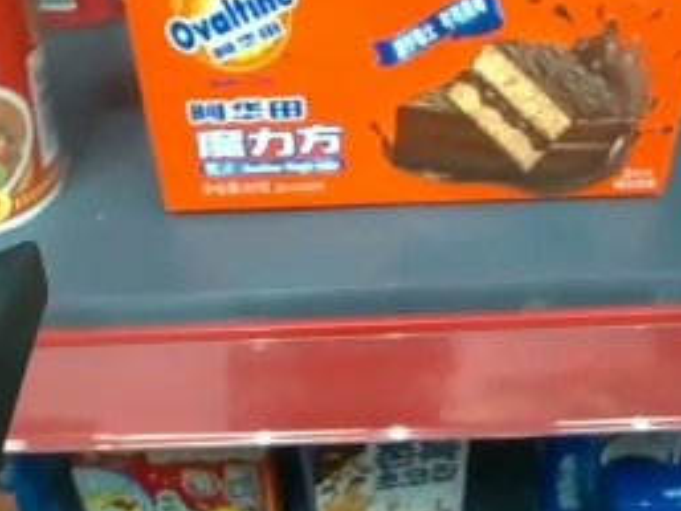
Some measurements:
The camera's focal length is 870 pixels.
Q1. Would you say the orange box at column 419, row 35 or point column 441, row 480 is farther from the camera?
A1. Point column 441, row 480

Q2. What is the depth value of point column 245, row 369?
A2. About 269 millimetres

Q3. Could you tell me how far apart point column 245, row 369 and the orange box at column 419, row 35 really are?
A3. About 114 millimetres

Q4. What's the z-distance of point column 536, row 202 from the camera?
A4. About 307 millimetres

